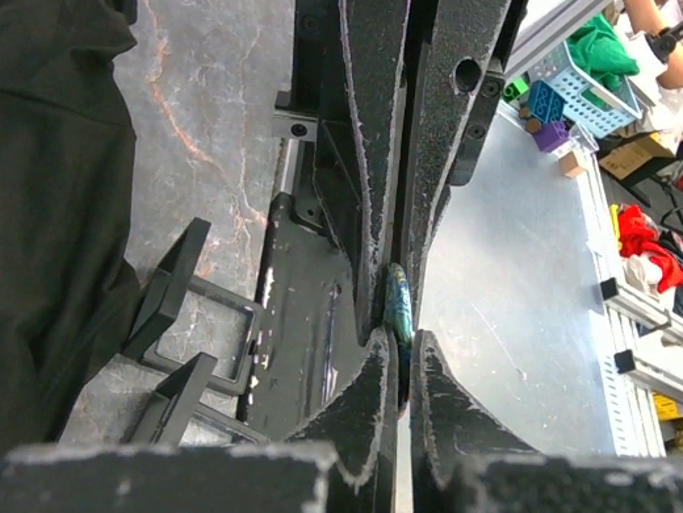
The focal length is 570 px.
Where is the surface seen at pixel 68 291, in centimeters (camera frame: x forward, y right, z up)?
(35.2, -15.7, -2.1)

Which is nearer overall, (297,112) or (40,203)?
(297,112)

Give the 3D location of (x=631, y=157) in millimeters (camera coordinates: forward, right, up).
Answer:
(3166, 1709, 588)

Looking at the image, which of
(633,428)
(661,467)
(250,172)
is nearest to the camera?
(661,467)

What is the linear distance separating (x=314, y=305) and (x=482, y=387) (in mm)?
197

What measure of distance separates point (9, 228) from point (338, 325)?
234 mm

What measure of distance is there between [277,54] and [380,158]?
46.4cm

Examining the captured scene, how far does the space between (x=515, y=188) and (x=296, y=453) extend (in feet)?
2.51

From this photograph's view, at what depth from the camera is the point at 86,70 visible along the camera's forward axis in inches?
16.21

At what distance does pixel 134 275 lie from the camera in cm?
38.0

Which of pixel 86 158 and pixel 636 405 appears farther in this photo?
pixel 636 405

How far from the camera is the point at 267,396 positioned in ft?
1.34

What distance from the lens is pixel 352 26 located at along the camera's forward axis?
0.509 feet

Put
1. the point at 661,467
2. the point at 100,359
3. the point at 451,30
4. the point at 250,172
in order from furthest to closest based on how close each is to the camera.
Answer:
the point at 250,172, the point at 100,359, the point at 451,30, the point at 661,467

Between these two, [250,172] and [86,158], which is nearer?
[86,158]

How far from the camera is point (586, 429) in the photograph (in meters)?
0.62

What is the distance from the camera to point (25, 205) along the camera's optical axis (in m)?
0.36

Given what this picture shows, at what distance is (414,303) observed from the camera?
0.16 metres

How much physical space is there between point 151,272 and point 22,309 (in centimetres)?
8.9

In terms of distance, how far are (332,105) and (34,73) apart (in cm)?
28.9

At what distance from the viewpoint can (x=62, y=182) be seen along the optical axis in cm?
37.8

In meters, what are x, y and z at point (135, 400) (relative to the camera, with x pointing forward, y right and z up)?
(0.358, -0.122, -0.087)

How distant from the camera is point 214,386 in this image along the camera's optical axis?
1.266 feet
